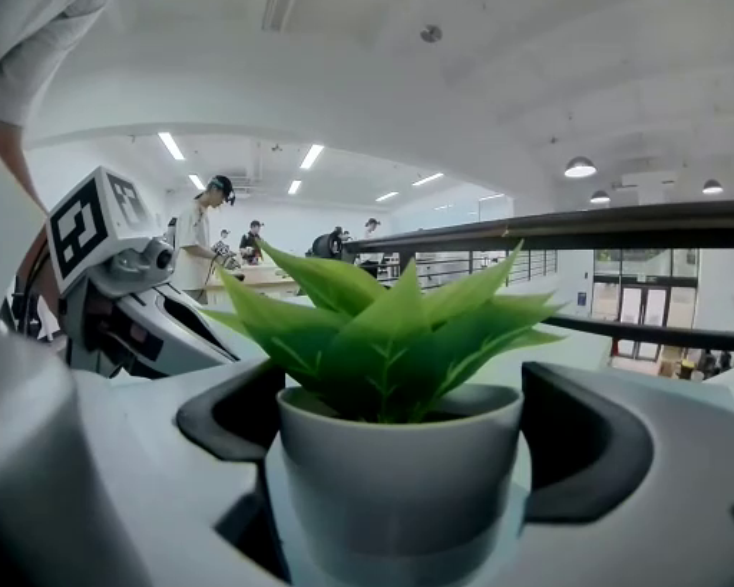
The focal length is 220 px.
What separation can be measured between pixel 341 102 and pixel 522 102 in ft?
10.29

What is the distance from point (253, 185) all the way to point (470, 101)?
266.48 inches

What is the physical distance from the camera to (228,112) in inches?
57.43

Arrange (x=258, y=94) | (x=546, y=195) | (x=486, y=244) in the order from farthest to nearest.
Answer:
(x=546, y=195)
(x=258, y=94)
(x=486, y=244)

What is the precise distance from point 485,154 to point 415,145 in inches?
67.46

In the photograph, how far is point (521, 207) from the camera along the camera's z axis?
4.14 meters

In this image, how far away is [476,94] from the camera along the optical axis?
2.33 meters

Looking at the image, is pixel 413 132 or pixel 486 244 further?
pixel 413 132

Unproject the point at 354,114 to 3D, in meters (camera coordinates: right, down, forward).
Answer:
(-0.203, -2.026, 1.991)

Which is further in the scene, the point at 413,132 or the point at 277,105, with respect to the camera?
the point at 413,132

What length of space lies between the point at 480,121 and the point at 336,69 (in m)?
2.73

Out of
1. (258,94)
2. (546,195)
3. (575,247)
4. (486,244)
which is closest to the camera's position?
(575,247)

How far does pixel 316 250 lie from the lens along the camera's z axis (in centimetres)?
138.4

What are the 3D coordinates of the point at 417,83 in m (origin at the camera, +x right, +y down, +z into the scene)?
(0.621, -2.891, 2.124)

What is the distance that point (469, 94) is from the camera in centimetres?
237.8

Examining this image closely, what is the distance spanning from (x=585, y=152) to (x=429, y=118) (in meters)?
4.27

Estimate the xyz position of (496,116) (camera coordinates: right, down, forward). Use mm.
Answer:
(2343, -3236, 2755)

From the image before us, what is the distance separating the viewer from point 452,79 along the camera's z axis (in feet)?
7.03

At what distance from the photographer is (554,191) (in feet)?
15.47

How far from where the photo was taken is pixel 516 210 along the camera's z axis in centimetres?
408.4

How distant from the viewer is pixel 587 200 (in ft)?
13.06

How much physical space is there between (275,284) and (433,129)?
2.94 metres

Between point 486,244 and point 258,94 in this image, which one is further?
point 258,94
